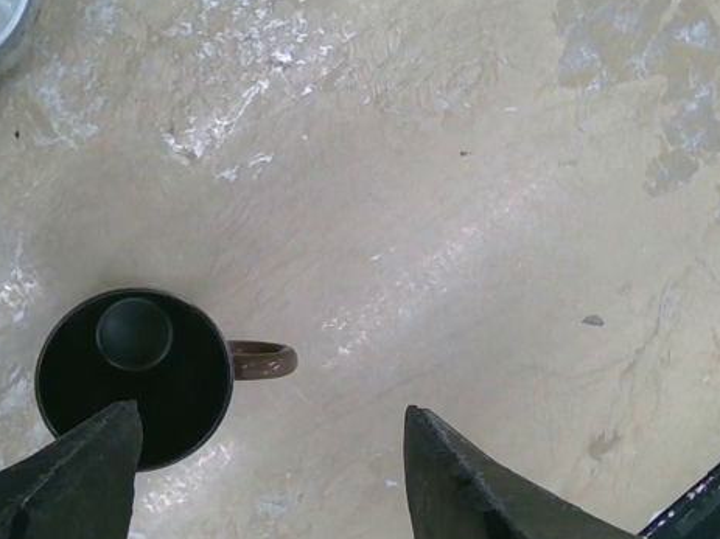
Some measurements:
Q: Range to the upright brown mug at 136,384 in centimeters? Leave out the unit.
A: 24.5
Q: depth of the surface at 658,84
Use centimeters. Leave out the unit.
A: 38.5
Q: How far apart, point to point, are the surface at 490,438 and the surface at 658,84 in centimeters? Leave out the unit.
A: 21.6
